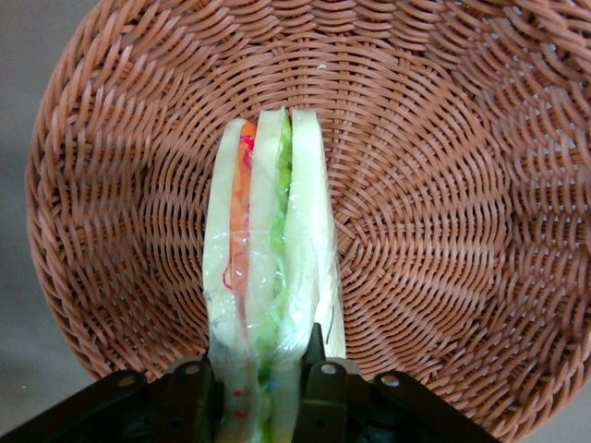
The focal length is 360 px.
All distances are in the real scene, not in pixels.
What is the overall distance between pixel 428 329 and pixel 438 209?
7.7 centimetres

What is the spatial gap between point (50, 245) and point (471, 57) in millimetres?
225

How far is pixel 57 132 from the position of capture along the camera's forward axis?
0.535ft

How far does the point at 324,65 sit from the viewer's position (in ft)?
0.608

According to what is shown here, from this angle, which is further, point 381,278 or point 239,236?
point 381,278

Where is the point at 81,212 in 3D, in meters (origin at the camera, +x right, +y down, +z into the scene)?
(-0.114, -0.007, 0.188)

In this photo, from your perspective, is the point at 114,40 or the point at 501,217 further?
the point at 501,217

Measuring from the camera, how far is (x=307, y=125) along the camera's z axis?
0.162 metres

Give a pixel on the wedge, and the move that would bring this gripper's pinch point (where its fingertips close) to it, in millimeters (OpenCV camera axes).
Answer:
(263, 392), offset (0, 5, -41)

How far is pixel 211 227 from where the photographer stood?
13.7 centimetres

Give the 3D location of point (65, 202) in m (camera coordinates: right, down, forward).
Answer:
(-0.117, -0.012, 0.179)

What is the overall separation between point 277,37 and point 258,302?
13.5cm

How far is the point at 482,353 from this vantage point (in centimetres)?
21.0

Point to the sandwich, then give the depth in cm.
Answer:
(269,250), 13.2 cm

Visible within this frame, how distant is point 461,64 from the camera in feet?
0.571

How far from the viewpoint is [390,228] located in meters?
0.204

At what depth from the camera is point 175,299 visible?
0.751 feet

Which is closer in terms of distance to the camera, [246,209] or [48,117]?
[246,209]

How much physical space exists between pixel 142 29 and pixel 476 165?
0.577ft
